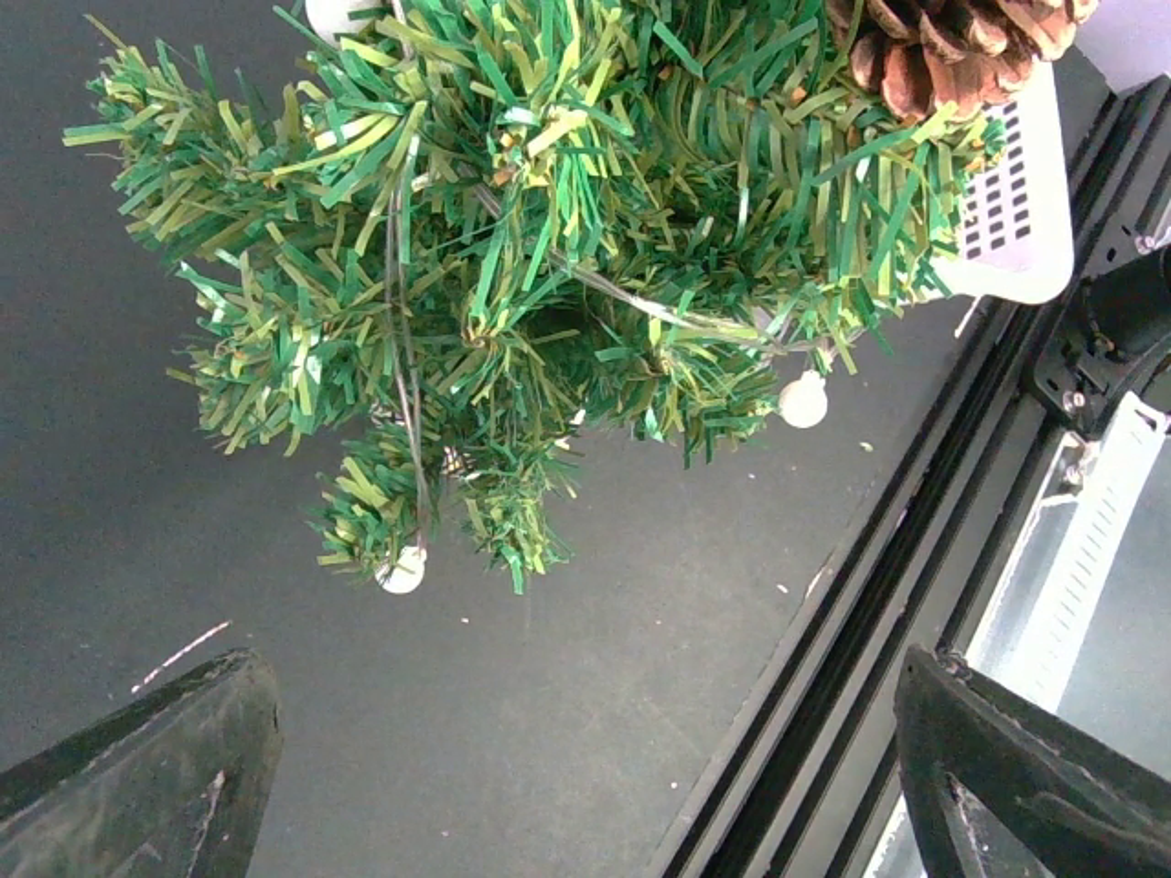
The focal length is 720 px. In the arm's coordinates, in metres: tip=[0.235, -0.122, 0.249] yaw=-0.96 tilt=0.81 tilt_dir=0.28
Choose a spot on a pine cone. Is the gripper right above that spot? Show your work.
Pine cone: at (928, 53)
Spot straight below the gripper: (419, 680)
Gap right in the picture: about 0.046 m
Gap up in the picture: about 0.096 m
Picture right, in the arm's axes = (cos(yaw), sin(yaw)) = (cos(-0.96), sin(-0.96)) = (0.574, -0.819)
Picture up, in the arm's axes = (-sin(yaw), cos(yaw)) = (0.819, 0.574)
Move = gap right * picture right + gap up * picture up = 0.046 * (0.574, -0.819) + 0.096 * (0.819, 0.574) = (0.105, 0.017) m
New position = tip + move = (0.235, -0.122) + (0.105, 0.017) = (0.340, -0.105) m
Distance to move = sqrt(0.105^2 + 0.017^2) = 0.106 m
Lined up (within 0.02 m)? 0.106 >= 0.02, so no
